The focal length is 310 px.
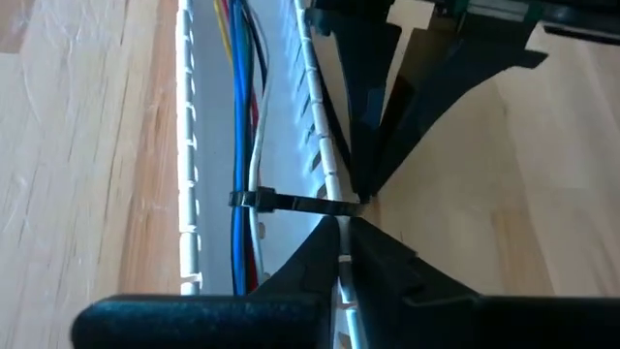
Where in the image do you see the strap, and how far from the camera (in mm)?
[333,205], 97 mm

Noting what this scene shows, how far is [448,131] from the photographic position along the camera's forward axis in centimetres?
18.7

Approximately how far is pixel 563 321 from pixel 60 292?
6.22 inches

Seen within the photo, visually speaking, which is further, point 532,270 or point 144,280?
point 532,270

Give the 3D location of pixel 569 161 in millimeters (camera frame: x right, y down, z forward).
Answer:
(165, -10, 199)

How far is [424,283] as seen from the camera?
61mm

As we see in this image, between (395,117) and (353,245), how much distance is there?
2.30 inches

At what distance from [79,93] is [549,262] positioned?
26.0 centimetres

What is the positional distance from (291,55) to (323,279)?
0.414 ft

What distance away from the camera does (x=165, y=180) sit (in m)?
0.145

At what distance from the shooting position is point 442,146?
0.598 feet

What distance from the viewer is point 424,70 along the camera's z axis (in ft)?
0.367

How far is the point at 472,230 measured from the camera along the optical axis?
0.169m

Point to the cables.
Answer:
(246, 97)

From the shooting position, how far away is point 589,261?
177 mm

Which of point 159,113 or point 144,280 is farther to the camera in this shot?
point 159,113

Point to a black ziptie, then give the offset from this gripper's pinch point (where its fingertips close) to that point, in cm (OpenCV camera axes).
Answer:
(290, 203), offset (-1.7, -1.1, -1.4)

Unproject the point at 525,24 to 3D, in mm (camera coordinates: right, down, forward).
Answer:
(72, -51, 104)

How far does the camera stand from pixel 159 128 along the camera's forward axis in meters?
0.152

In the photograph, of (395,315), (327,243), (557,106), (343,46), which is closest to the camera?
(395,315)
